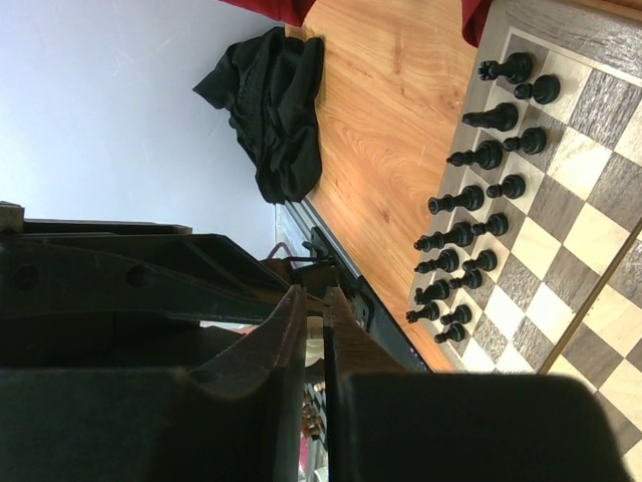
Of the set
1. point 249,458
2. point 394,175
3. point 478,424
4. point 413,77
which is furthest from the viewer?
point 394,175

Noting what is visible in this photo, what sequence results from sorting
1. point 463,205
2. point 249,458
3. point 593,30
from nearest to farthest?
point 249,458, point 593,30, point 463,205

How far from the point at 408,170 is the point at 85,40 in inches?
19.70

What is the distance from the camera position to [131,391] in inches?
1.30

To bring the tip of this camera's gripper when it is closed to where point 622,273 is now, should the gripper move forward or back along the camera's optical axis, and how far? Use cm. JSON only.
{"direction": "forward", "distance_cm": 6.7}

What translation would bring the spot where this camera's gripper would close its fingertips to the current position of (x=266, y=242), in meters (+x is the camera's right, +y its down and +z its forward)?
(-0.119, -0.015, 0.811)

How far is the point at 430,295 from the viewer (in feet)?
1.186

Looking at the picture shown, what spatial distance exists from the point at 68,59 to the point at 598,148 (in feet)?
2.210

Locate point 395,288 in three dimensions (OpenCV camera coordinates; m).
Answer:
(0.088, 0.056, 0.504)

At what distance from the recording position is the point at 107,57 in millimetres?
632

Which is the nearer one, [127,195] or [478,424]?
[478,424]

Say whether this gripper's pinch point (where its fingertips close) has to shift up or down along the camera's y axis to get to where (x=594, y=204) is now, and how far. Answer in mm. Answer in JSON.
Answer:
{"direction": "up", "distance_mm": 38}

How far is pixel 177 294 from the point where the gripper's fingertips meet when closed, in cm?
5.2

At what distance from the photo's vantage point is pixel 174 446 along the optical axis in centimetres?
3.3

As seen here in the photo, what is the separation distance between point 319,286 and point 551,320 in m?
0.358

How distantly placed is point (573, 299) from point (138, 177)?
27.85 inches

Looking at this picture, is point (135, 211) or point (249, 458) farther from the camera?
point (135, 211)

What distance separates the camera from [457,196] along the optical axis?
304 mm

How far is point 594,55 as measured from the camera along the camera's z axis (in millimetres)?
206

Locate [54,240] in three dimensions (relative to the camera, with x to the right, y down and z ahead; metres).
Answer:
(-0.088, 0.000, 0.145)

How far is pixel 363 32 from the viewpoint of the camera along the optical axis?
0.455m

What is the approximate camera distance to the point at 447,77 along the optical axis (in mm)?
348

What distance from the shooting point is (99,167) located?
724 millimetres

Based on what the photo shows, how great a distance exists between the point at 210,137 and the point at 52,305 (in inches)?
26.22

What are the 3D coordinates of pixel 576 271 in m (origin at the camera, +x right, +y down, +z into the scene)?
(0.146, 0.018, 0.241)

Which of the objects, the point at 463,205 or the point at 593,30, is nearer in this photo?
the point at 593,30

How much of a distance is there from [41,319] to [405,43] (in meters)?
0.361
